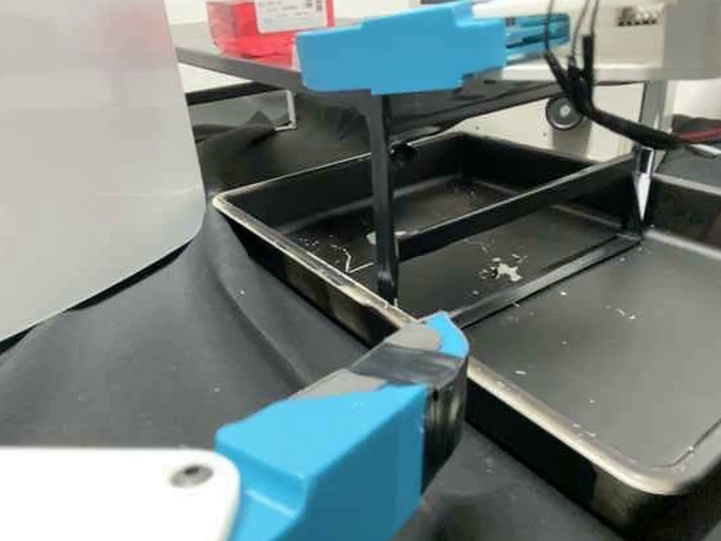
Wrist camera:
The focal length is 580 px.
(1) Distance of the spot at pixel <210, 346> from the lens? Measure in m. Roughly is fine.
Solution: 0.36 m.
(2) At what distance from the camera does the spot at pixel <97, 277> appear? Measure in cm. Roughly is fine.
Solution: 42 cm.
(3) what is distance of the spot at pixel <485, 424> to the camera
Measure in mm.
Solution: 266 mm.
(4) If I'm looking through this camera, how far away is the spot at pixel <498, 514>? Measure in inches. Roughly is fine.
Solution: 9 in.
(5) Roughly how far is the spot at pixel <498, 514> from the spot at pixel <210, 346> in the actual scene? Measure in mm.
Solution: 195 mm.
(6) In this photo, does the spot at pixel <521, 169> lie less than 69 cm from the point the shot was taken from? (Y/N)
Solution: Y.
